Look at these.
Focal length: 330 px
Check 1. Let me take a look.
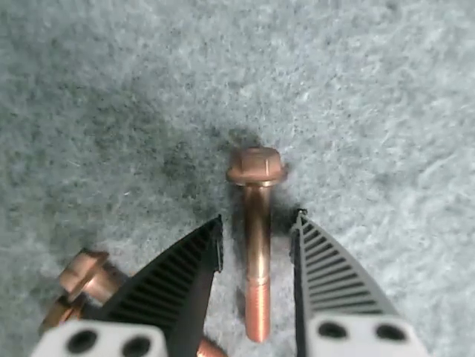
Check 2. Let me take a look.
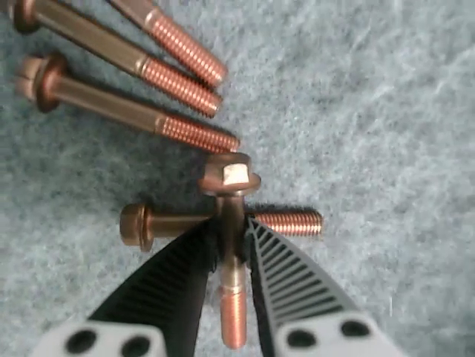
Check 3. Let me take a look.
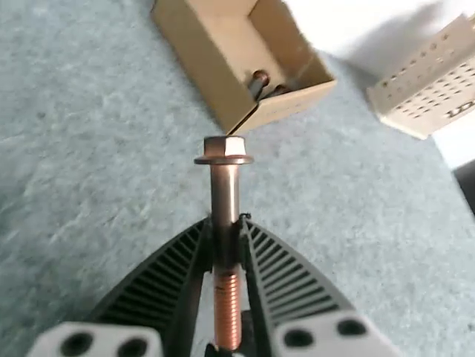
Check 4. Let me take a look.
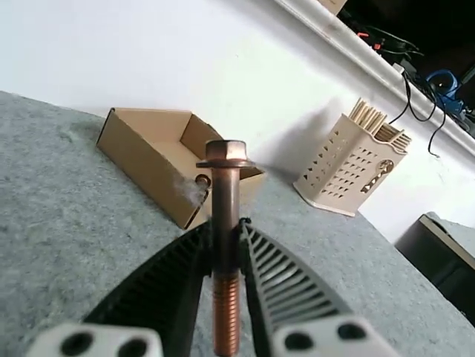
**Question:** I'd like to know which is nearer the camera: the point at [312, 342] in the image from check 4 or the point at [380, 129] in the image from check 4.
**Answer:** The point at [312, 342] in the image from check 4.

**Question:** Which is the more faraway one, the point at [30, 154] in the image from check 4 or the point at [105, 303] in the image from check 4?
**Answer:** The point at [30, 154] in the image from check 4.

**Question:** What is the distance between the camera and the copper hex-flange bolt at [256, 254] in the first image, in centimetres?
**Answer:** 11.3 cm.

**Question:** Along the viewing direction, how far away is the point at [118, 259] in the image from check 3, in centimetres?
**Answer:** 21.7 cm.

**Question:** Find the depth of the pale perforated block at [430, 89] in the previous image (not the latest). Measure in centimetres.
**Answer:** 46.1 cm.

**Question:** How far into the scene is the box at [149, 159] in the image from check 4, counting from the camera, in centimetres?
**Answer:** 35.7 cm.

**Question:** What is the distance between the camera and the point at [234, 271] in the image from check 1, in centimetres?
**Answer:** 12.3 cm.

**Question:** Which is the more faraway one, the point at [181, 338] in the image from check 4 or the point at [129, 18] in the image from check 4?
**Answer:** The point at [129, 18] in the image from check 4.

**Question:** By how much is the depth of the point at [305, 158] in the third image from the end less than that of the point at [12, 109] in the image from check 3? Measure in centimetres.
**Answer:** 10.1 cm.

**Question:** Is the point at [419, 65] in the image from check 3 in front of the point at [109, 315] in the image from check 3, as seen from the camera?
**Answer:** No.

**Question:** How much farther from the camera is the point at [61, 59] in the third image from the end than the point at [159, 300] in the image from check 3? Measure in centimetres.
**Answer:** 2.2 cm.

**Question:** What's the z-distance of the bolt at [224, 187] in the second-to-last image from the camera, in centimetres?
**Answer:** 11.5 cm.

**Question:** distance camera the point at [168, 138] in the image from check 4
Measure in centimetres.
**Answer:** 49.6 cm.

